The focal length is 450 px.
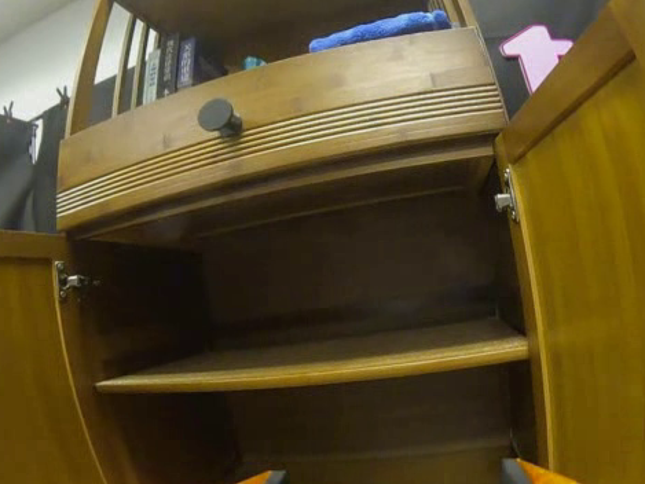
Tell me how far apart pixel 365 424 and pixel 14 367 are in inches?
27.42

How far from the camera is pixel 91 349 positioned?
62.7 cm

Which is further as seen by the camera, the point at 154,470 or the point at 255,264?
the point at 255,264

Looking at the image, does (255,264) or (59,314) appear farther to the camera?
(255,264)

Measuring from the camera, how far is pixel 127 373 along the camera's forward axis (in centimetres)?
68.8

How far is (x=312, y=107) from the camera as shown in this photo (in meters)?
0.521

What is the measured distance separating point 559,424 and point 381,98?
18.32 inches

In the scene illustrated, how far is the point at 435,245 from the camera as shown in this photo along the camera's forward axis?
0.839m

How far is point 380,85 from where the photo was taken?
510 mm

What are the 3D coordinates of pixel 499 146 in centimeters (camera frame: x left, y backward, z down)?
(-19.8, -46.5, -12.8)

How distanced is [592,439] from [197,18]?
1.008 meters

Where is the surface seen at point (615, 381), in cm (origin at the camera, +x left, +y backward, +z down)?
(-20.7, -24.8, 10.9)

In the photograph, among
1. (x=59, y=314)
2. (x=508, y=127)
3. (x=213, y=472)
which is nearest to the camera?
(x=508, y=127)

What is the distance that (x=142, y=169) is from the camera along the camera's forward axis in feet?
1.806

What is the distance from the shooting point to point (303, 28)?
2.913ft

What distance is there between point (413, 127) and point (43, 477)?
2.512ft

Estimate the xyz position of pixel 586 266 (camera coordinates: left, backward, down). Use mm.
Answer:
(-202, -295, 17)

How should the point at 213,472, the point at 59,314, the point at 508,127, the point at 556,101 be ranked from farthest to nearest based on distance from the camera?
the point at 213,472
the point at 59,314
the point at 508,127
the point at 556,101

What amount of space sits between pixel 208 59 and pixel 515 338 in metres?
0.920

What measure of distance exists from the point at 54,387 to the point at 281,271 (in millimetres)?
512

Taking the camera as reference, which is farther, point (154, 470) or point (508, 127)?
point (154, 470)

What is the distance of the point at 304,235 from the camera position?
89.8 centimetres

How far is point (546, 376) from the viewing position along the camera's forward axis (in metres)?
0.402
